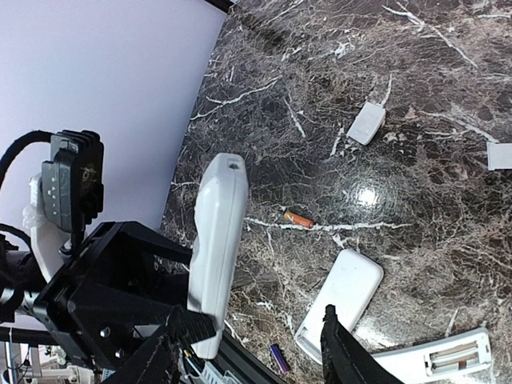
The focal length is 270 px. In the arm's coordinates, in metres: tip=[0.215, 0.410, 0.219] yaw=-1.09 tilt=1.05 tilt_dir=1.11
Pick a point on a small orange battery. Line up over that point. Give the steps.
Small orange battery: at (296, 219)
Going straight down, the gripper lands at: (401, 291)
Gap right in the image: about -0.122 m
Gap up in the image: about 0.095 m
Image right, in the arm's axes = (cos(yaw), sin(yaw)) = (cos(-1.09), sin(-1.09)) = (0.462, -0.887)
Image up, in the arm's axes = (-sin(yaw), cos(yaw)) = (0.887, 0.462)
Move = gap right * image right + gap up * image up = -0.122 * (0.462, -0.887) + 0.095 * (0.887, 0.462) = (0.028, 0.152) m
Target = tip + move = (0.215, 0.410) + (0.028, 0.152) = (0.243, 0.562) m
Distance to move = sqrt(0.028^2 + 0.152^2) = 0.155 m
Lined up to begin with (within 0.02 m)? 0.155 >= 0.02, so no
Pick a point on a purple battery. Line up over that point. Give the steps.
Purple battery: at (274, 348)
Going straight down, the gripper lands at: (401, 291)
Gap right in the image: about -0.167 m
Gap up in the image: about -0.072 m
Image right, in the arm's axes = (cos(yaw), sin(yaw)) = (cos(-1.09), sin(-1.09)) = (0.462, -0.887)
Image up, in the arm's axes = (-sin(yaw), cos(yaw)) = (0.887, 0.462)
Move = gap right * image right + gap up * image up = -0.167 * (0.462, -0.887) + (-0.072) * (0.887, 0.462) = (-0.141, 0.115) m
Target = tip + move = (0.215, 0.410) + (-0.141, 0.115) = (0.074, 0.525) m
Distance to move = sqrt((-0.141)^2 + 0.115^2) = 0.182 m
Lined up to begin with (within 0.02 m)? 0.182 >= 0.02, so no
